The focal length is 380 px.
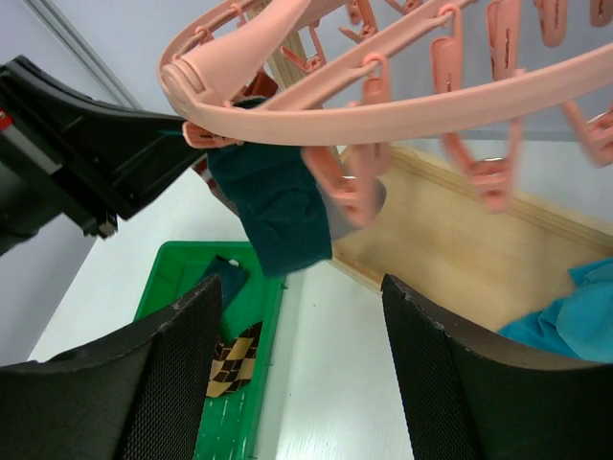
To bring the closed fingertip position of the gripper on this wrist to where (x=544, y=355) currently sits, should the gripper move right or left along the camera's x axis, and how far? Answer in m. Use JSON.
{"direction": "right", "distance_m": 0.049}

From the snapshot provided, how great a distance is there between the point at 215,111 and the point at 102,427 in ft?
0.477

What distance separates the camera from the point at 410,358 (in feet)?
0.360

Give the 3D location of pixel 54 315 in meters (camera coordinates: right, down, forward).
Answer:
(-0.510, 0.173, 0.755)

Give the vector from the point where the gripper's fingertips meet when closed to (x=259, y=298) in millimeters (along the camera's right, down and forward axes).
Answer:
(-75, 94, 486)

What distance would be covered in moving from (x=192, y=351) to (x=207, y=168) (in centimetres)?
17.4

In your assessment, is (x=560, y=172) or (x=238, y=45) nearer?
(x=238, y=45)

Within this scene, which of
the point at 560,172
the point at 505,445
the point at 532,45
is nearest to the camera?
the point at 505,445

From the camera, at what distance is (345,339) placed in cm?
56.4

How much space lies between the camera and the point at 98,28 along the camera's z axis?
744mm

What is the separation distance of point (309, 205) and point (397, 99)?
48.8 centimetres

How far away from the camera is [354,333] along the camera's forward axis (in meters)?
0.565

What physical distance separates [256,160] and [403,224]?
419mm

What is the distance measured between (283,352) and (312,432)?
121 mm

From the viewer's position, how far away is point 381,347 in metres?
0.544

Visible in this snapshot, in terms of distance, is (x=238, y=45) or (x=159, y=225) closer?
(x=238, y=45)

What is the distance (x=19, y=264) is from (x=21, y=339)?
15.6 centimetres

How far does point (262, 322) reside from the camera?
21.76 inches

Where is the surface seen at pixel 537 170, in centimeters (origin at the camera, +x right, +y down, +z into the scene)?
(38.2, -10.0, 60.8)

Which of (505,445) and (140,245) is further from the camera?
(140,245)

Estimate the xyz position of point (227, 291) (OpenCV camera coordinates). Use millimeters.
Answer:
(-134, 106, 652)

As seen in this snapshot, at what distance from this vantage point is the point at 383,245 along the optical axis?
0.616m

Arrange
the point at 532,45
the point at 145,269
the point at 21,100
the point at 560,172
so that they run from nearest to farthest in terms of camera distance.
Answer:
1. the point at 21,100
2. the point at 532,45
3. the point at 560,172
4. the point at 145,269

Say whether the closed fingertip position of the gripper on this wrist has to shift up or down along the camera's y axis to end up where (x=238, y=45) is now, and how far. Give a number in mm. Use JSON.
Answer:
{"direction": "up", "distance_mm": 117}

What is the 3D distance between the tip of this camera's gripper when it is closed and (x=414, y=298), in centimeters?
4.9

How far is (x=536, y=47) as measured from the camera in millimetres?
533

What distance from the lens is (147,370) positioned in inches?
3.10
